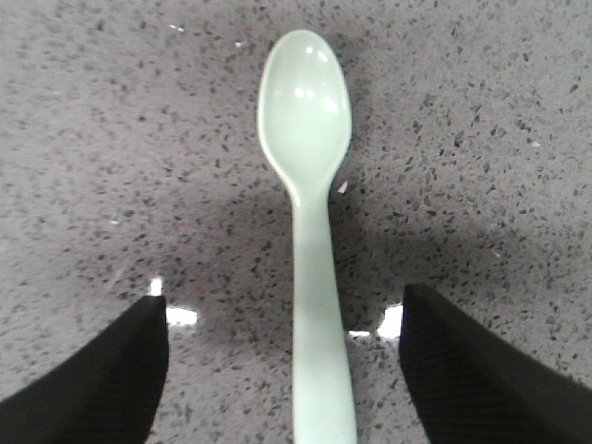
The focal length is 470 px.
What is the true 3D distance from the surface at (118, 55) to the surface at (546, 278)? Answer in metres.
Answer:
0.182 m
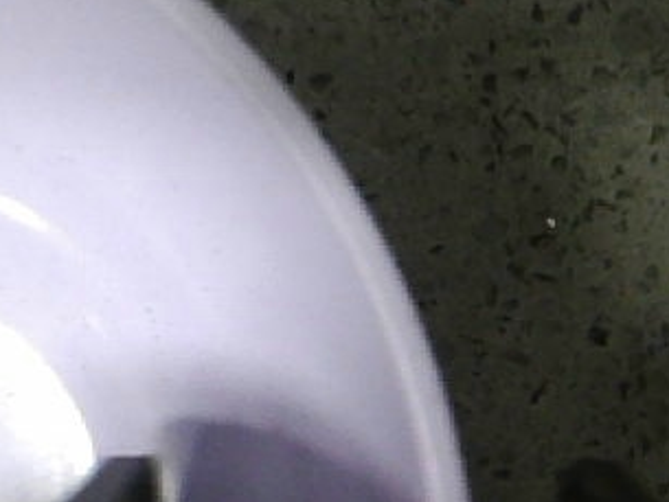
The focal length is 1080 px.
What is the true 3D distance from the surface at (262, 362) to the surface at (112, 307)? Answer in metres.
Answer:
0.024 m
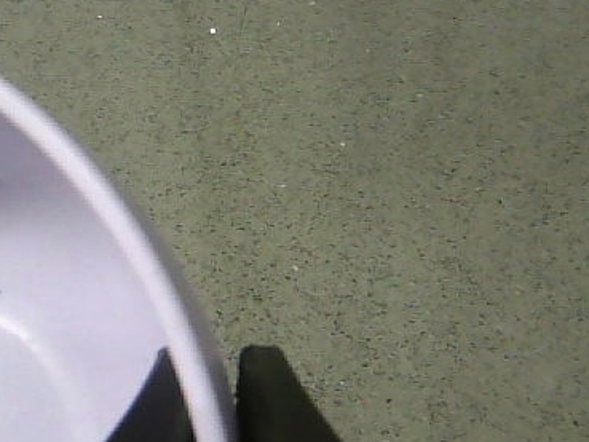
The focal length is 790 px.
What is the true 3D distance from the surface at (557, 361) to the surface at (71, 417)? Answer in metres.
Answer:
0.363 m
